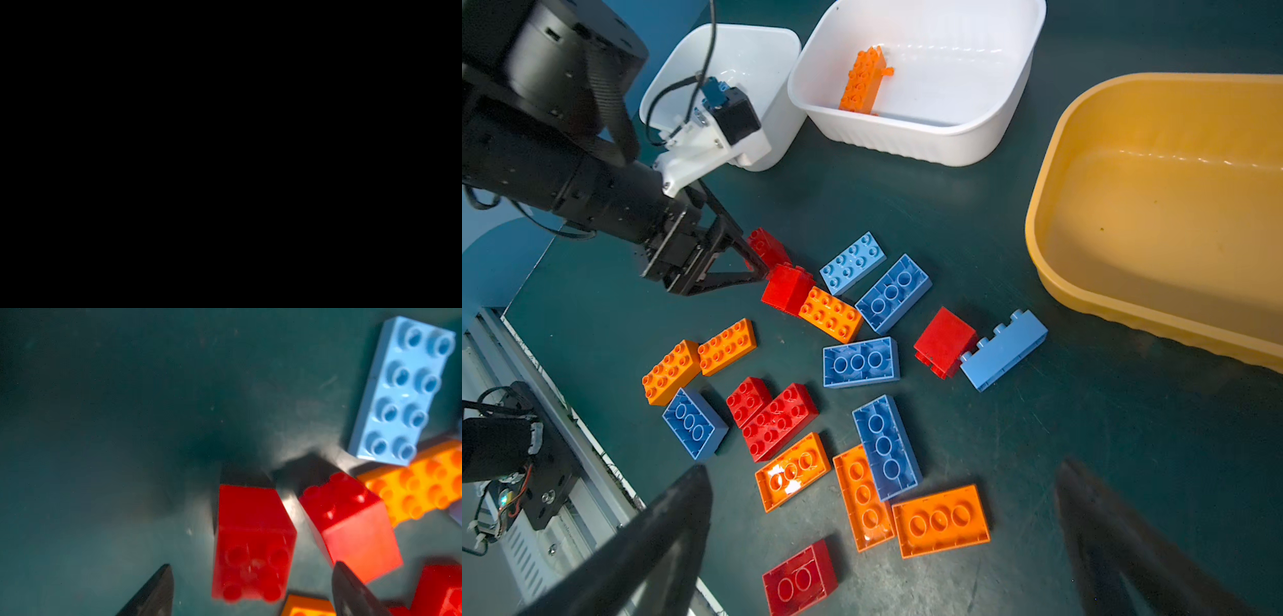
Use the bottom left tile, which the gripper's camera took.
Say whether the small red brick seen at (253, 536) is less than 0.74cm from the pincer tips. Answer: Nope.
